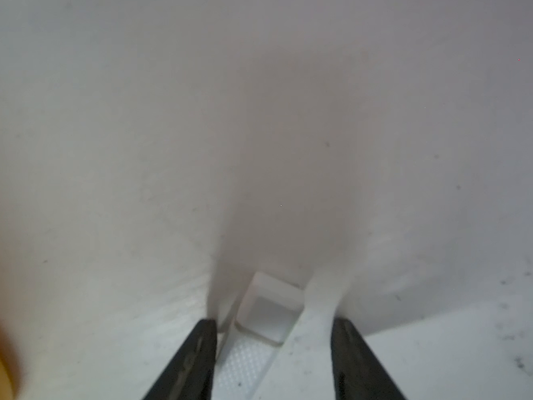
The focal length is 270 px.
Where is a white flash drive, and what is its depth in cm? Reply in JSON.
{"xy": [242, 363], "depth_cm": 9.3}
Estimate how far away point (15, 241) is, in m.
0.089
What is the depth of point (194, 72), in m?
0.070
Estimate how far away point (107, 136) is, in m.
0.076
